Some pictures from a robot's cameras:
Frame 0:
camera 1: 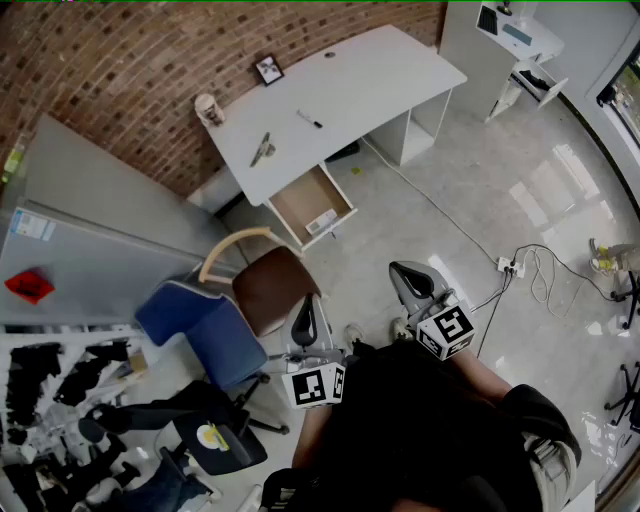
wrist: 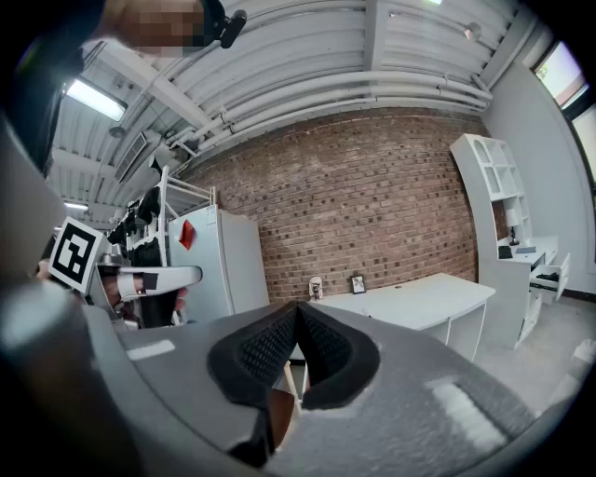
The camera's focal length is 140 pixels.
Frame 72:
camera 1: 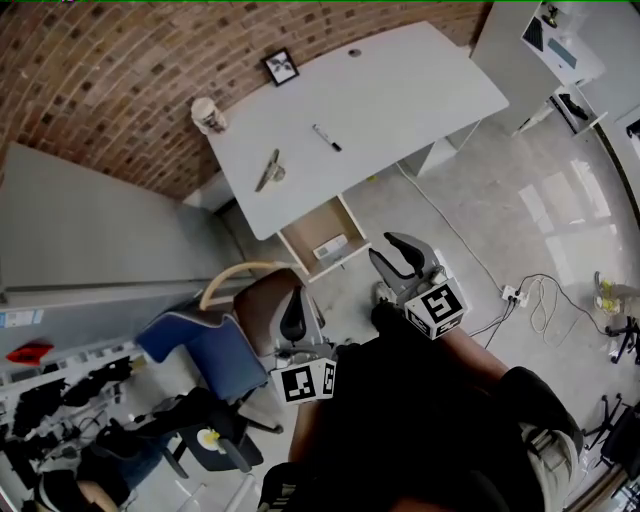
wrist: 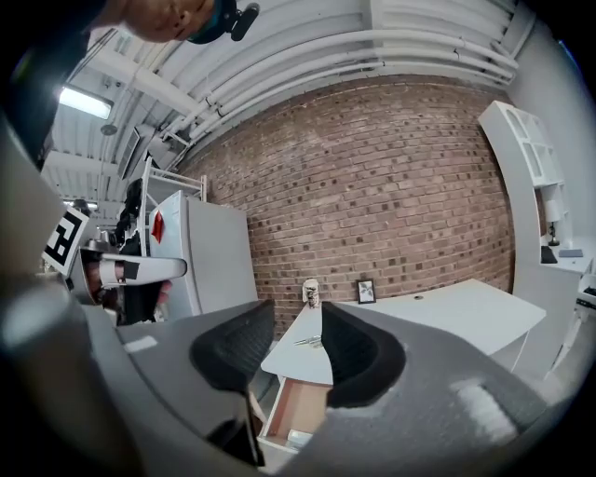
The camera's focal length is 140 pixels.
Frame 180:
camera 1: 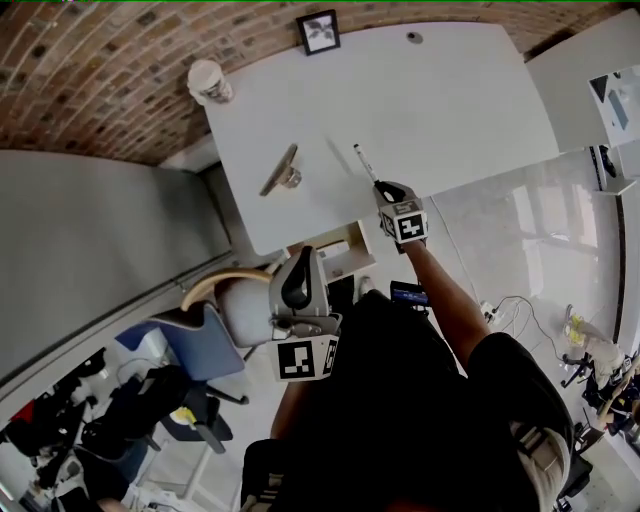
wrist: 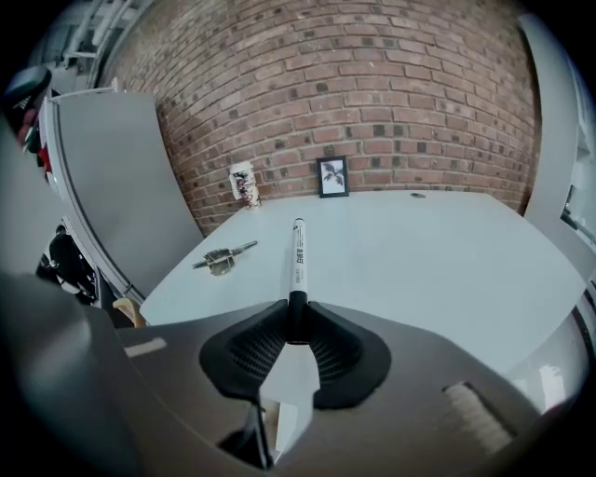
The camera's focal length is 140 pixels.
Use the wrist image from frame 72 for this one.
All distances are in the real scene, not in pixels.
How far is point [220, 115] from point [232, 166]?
507 millimetres
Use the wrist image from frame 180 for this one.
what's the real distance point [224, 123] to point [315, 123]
374 millimetres
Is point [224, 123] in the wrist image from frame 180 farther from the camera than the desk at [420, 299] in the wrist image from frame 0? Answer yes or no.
no
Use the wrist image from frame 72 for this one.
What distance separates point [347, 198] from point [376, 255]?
397 millimetres
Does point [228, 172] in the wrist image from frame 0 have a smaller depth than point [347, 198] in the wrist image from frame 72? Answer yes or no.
no
